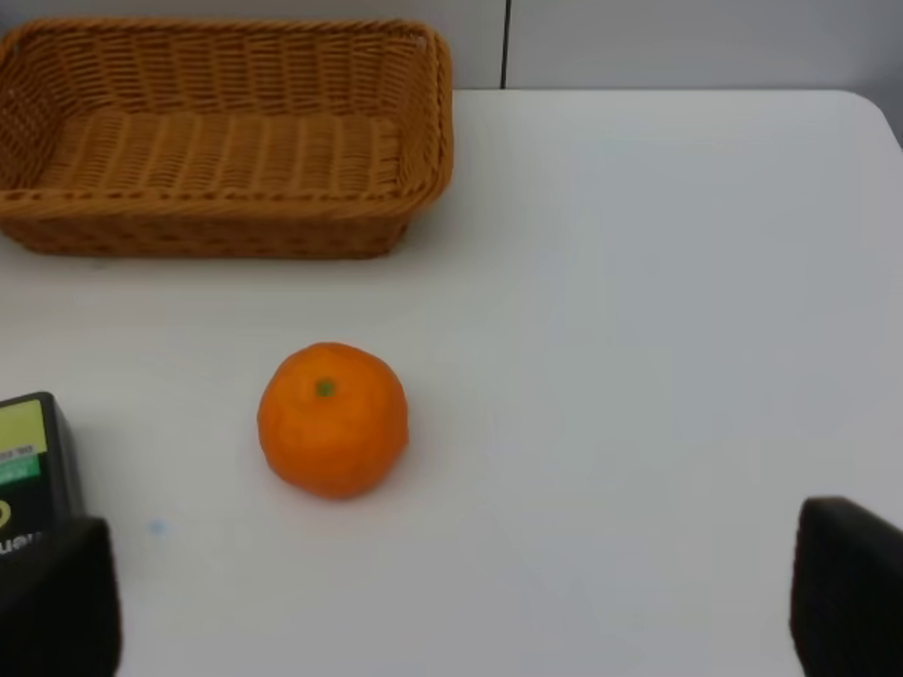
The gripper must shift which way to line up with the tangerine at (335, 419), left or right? left
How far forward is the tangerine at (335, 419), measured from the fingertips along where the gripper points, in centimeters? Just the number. 25.9
